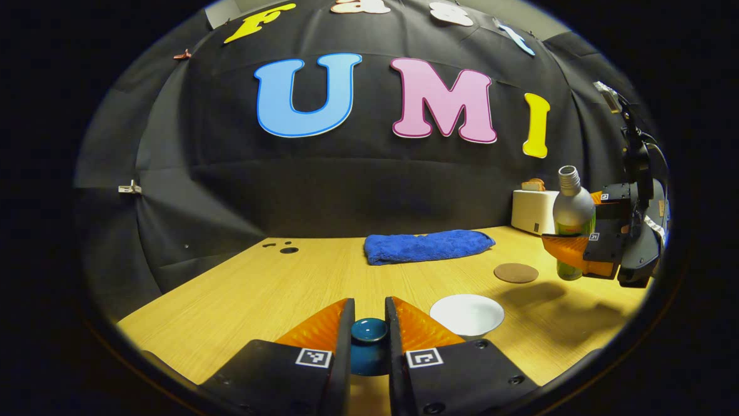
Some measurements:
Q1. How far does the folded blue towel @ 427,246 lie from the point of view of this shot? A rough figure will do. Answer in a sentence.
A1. That's 48 cm.

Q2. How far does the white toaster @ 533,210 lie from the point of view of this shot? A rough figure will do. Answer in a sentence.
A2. That's 52 cm.

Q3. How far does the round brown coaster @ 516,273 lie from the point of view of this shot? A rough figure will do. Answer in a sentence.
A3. That's 30 cm.

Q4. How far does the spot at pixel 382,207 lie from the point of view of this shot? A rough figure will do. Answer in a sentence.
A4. That's 63 cm.

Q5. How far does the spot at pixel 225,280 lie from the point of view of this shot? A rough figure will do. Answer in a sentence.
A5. That's 30 cm.

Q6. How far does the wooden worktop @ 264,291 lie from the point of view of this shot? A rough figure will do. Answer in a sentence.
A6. That's 29 cm.

